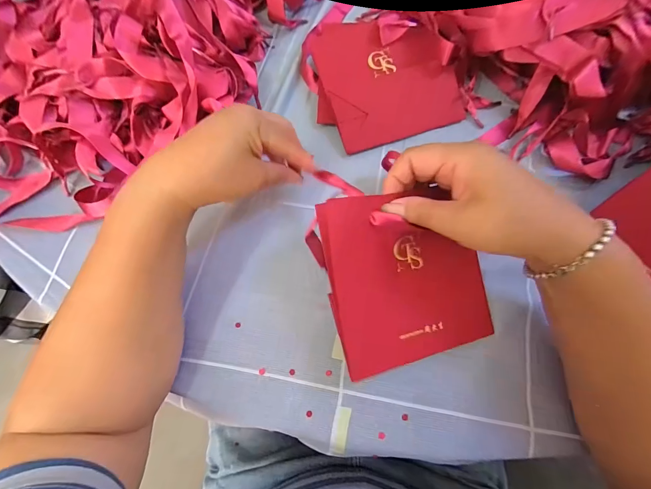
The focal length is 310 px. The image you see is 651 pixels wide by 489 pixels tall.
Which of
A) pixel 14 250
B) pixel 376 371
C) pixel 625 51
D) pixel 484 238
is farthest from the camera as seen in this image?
pixel 14 250

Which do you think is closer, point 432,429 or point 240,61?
point 432,429

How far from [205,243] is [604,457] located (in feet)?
1.23

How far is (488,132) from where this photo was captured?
34.3cm

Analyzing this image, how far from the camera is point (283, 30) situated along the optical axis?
406 mm

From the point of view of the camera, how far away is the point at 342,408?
0.854 ft

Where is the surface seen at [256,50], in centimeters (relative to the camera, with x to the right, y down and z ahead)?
(-8.4, -23.5, 37.6)

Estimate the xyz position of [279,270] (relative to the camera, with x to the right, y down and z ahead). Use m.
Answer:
(-0.046, 0.026, 0.305)

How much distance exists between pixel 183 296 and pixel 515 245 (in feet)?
0.92

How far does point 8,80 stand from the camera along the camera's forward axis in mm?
331

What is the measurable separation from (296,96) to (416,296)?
0.27m

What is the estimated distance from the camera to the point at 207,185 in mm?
221

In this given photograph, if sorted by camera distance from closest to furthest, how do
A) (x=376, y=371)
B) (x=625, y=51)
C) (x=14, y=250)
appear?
(x=376, y=371), (x=625, y=51), (x=14, y=250)

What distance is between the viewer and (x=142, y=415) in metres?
0.23

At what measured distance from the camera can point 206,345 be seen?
279 mm

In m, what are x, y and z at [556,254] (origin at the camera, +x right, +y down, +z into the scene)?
(0.143, 0.006, 0.191)

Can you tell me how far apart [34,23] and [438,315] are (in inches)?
18.25

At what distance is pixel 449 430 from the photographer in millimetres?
257

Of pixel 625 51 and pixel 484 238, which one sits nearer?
pixel 484 238

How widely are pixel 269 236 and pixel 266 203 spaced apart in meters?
0.04

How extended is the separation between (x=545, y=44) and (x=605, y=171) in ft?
0.45

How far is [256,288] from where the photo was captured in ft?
0.98

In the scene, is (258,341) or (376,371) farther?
(258,341)
